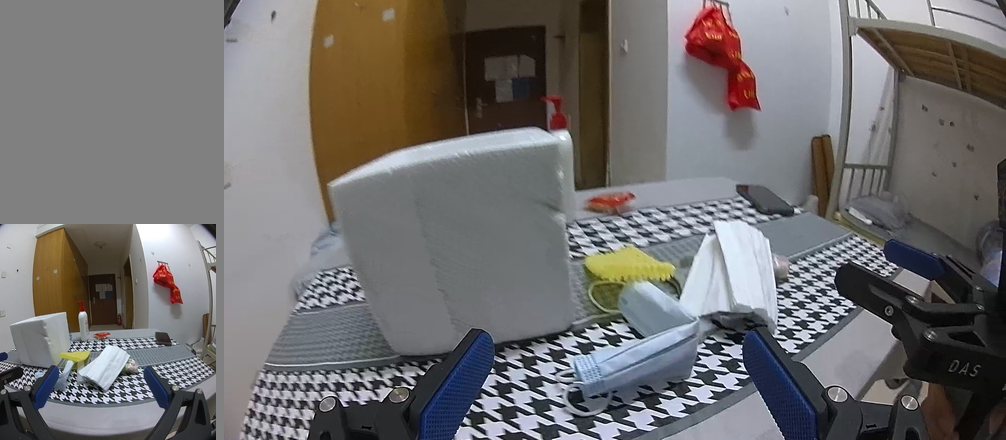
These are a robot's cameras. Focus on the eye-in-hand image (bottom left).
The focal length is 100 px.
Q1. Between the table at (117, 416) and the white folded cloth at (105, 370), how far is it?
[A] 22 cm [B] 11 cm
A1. [B]

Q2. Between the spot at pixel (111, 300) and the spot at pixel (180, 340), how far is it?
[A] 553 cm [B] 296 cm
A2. [B]

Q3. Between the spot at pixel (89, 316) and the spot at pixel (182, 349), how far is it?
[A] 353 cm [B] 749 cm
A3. [A]

